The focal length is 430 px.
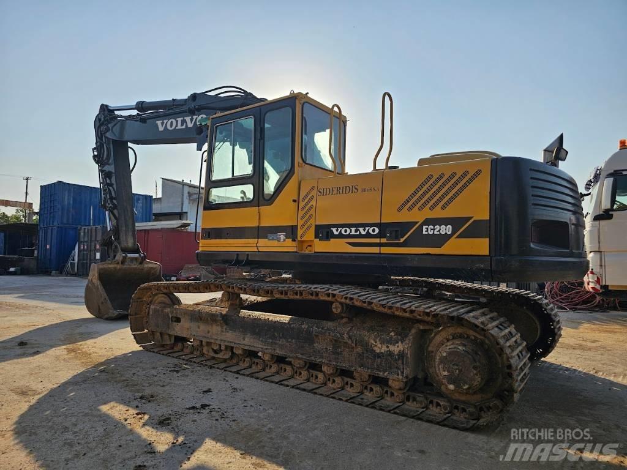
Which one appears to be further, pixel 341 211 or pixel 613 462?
pixel 341 211

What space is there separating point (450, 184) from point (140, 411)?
10.9 feet

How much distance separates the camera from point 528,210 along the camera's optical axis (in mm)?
3598

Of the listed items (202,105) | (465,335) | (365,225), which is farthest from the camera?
(202,105)

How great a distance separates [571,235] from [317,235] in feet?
7.93

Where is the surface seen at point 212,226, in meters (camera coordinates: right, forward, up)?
(-1.28, 5.47, 0.11)

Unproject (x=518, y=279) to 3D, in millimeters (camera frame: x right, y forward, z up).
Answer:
(1650, 3471, -362)

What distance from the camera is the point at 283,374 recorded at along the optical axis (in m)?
4.58

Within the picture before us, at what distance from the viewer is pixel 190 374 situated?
478cm

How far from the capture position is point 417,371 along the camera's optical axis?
3.82 metres

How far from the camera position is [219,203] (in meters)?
5.44

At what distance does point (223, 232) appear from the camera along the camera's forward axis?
17.5 feet

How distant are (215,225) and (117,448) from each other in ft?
9.61

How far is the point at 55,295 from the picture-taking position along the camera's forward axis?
12.5 meters

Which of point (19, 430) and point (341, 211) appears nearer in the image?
point (19, 430)

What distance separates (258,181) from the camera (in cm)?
501

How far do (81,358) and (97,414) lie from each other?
6.99ft

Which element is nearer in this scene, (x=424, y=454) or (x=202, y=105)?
(x=424, y=454)

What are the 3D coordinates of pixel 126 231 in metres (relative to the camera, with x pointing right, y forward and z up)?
(-3.70, 8.54, 0.07)

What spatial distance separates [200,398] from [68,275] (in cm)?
2175

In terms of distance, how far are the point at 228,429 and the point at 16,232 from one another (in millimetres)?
31475

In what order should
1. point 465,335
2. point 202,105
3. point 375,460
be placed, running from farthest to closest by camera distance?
point 202,105
point 465,335
point 375,460

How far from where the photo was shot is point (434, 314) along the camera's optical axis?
366 cm
